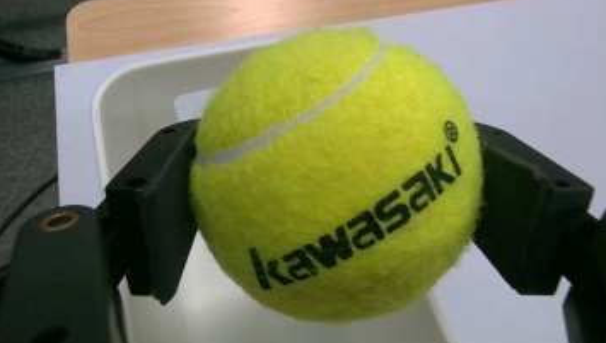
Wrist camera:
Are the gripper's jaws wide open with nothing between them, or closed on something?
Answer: The gripper is closed on a tennis ball.
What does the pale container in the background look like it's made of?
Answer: It seems to be made of smooth white plastic.
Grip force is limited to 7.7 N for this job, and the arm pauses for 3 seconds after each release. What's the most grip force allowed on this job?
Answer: 7.7 N
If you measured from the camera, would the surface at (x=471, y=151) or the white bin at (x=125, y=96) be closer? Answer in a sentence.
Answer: The closer one is the surface at (x=471, y=151).
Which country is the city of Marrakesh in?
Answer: Morocco
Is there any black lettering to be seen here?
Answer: Yes, there is.
